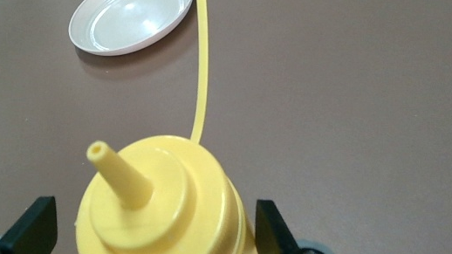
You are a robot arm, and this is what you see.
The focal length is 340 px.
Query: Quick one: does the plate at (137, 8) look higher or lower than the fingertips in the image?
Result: Higher.
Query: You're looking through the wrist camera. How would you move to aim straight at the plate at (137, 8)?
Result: Left by 52 millimetres / up by 134 millimetres.
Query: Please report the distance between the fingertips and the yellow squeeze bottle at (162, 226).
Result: 60 millimetres.
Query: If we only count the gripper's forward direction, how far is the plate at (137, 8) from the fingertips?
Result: 372 millimetres.
